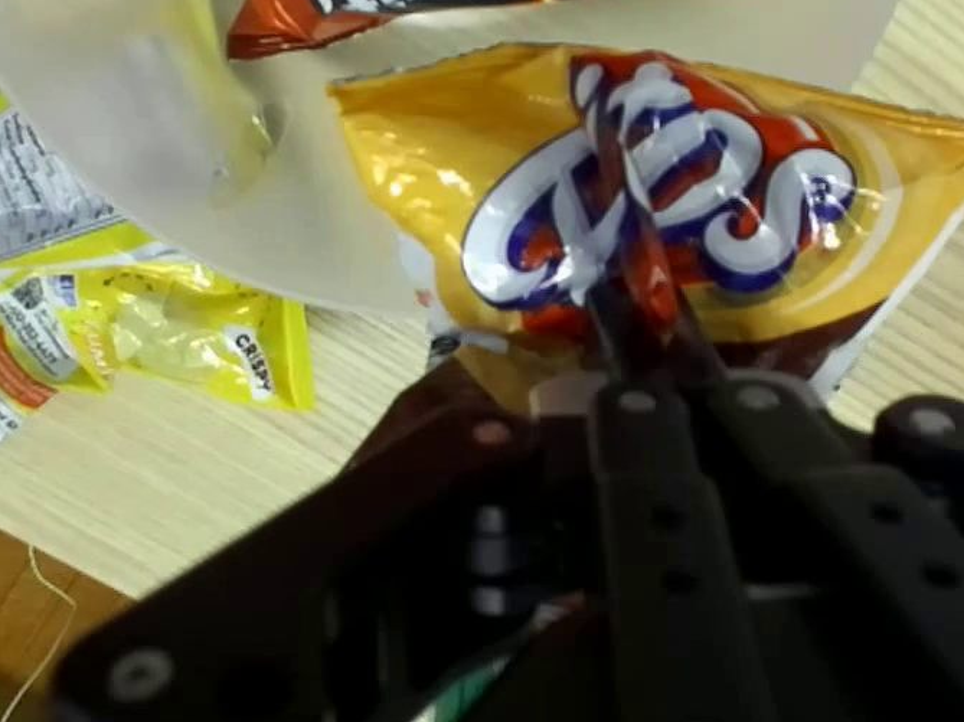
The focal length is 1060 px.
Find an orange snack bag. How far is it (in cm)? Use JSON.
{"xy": [799, 183], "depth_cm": 15.0}
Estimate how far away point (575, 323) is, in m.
0.156
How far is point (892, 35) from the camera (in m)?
0.287
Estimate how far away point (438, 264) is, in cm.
16.1
